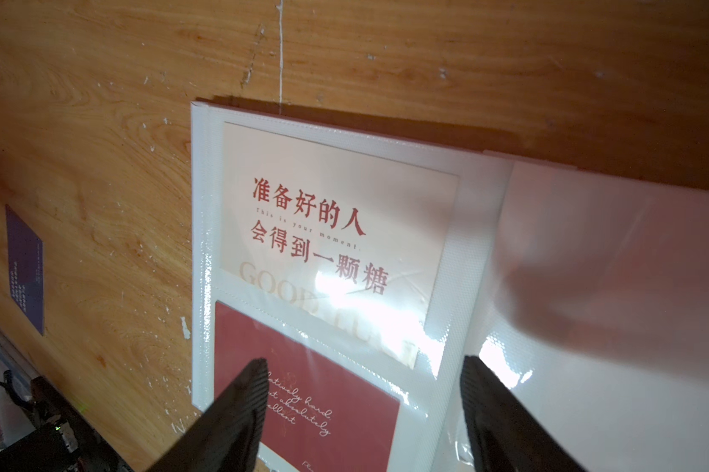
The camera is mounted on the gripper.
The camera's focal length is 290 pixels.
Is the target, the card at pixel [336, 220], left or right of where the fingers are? The card at pixel [336, 220]? left.
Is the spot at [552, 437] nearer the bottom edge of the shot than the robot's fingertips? Yes.
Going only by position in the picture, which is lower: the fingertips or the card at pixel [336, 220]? In the picture, the fingertips appear lower than the card at pixel [336, 220].
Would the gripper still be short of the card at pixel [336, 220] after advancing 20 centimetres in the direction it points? No
